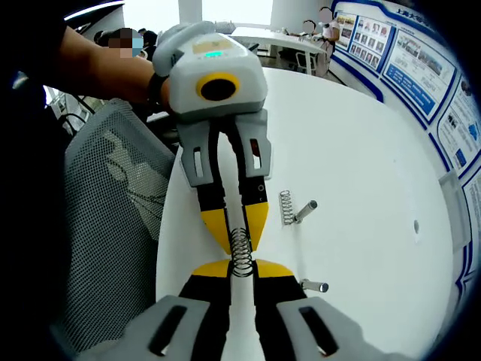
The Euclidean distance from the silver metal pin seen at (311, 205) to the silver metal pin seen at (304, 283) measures 11 cm.
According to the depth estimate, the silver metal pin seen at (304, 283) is 17 cm from the camera.
